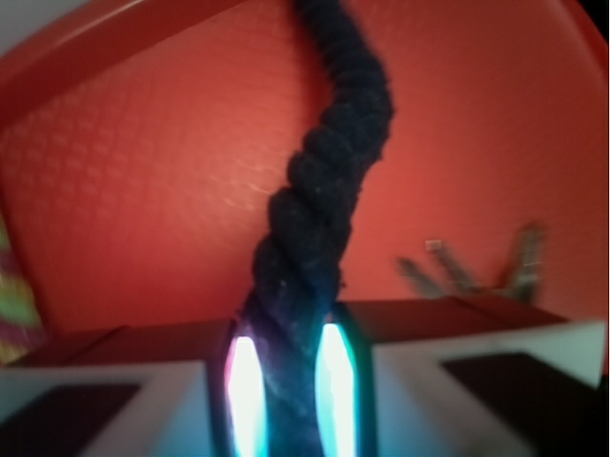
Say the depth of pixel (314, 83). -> Roughly 12.2 centimeters.
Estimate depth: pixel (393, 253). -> Roughly 12.7 centimeters.
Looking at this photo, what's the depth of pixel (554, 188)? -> Roughly 14.0 centimeters.
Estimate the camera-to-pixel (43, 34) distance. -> Roughly 9.8 centimeters.
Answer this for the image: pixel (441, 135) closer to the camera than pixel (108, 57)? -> No.
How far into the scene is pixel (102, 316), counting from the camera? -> Roughly 11.0 centimeters.
